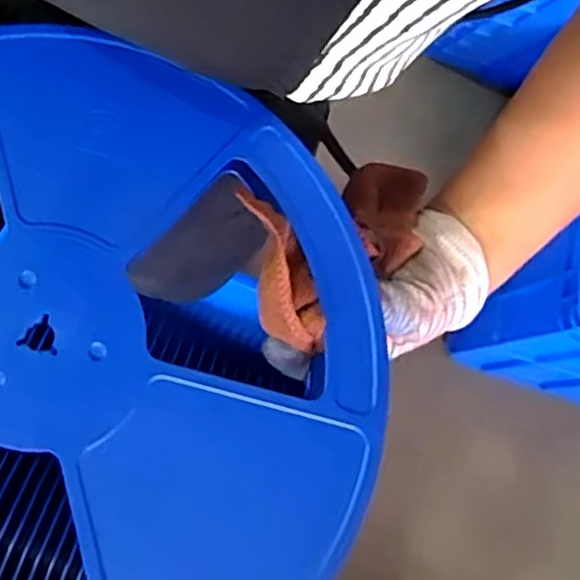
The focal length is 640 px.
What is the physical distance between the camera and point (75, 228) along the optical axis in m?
0.30

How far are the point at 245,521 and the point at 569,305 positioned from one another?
802mm

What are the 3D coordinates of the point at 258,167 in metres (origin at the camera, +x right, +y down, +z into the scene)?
(-0.019, -0.064, 0.329)

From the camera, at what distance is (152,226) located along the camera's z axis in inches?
12.32

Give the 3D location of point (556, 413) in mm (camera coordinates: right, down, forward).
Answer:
(479, 219, 1452)

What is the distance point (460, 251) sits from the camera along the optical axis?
39.9cm

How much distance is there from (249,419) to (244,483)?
28 millimetres

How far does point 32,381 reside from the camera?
0.28 metres

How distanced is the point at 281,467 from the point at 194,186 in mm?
139

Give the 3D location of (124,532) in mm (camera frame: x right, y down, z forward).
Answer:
(-76, 104, 288)

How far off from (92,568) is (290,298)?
14.7 centimetres

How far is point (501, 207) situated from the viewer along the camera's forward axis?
1.317 ft

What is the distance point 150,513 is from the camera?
294 mm

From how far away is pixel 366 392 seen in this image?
0.33 m

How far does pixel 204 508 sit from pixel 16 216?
0.16 m

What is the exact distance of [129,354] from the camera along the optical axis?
0.30 metres

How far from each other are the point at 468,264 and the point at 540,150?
0.07m

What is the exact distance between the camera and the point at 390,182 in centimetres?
42.5
